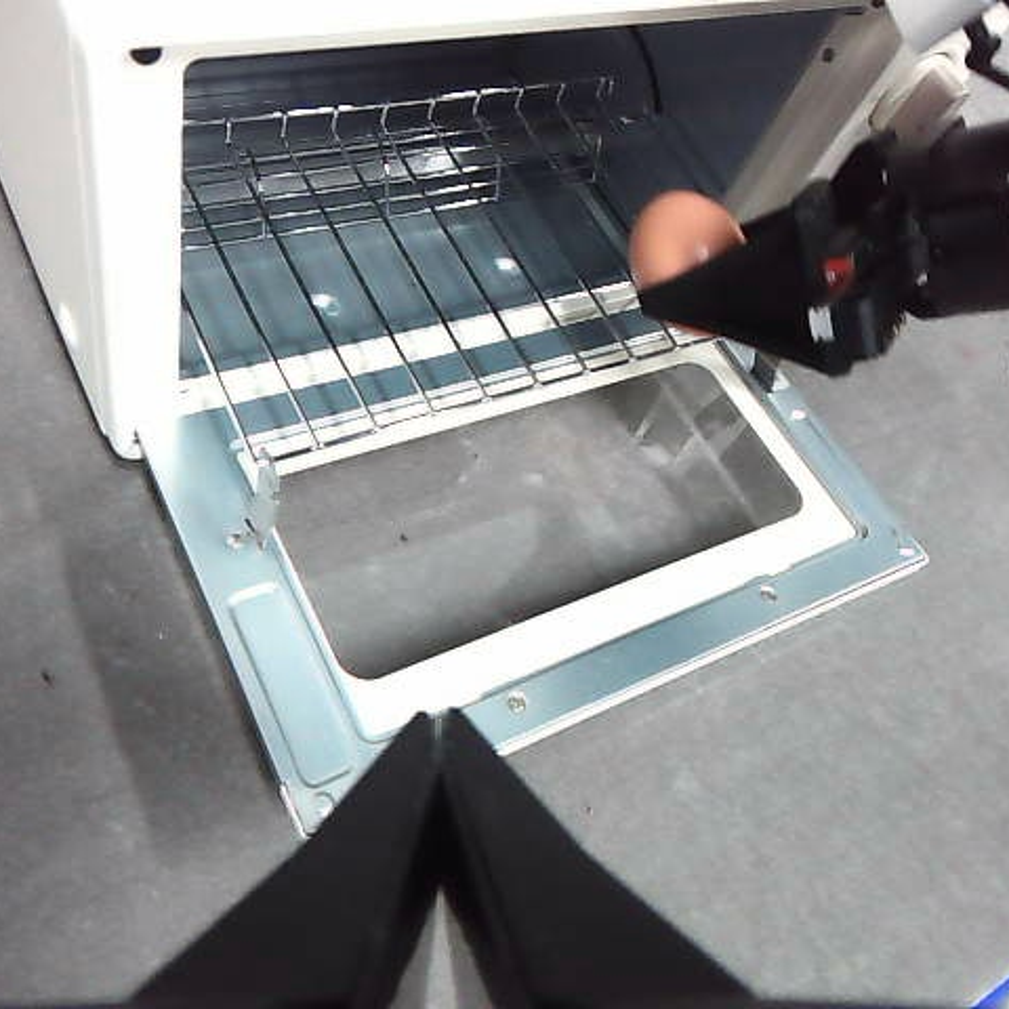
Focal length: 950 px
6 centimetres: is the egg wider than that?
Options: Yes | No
No
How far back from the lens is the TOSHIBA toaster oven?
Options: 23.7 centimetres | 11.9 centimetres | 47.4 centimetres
47.4 centimetres
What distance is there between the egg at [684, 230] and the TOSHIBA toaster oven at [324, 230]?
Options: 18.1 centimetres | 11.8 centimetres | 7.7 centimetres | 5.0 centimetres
18.1 centimetres
